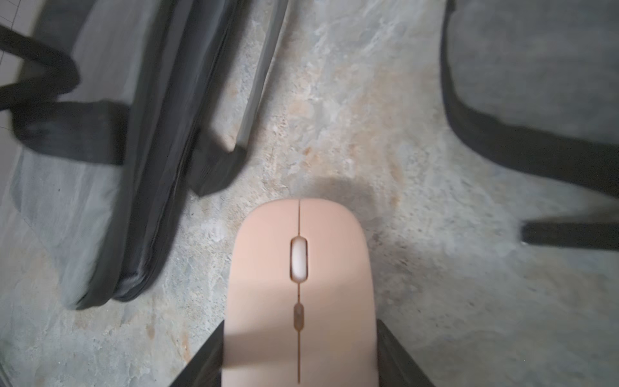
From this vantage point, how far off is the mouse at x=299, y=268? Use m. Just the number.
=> 0.078
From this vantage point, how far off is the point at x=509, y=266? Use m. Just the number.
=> 0.080
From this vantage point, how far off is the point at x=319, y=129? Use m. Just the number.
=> 0.126
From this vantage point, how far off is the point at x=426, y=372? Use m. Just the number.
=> 0.087
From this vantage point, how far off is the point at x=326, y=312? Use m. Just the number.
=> 0.074
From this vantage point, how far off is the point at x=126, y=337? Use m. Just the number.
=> 0.179
